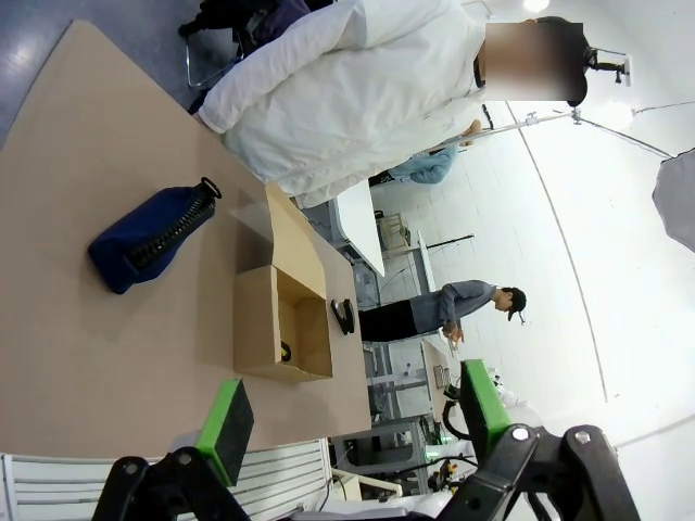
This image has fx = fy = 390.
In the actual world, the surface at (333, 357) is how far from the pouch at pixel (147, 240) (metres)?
0.75 m
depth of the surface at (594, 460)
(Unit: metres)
0.08 m
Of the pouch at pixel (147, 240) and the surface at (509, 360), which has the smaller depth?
The pouch at pixel (147, 240)
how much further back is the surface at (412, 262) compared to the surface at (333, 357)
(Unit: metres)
3.35 m
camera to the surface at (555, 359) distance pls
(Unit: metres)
3.75 m
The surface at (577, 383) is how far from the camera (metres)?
3.57 m
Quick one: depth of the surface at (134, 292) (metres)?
0.47 m
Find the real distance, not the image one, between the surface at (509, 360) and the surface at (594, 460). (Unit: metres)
4.34 m
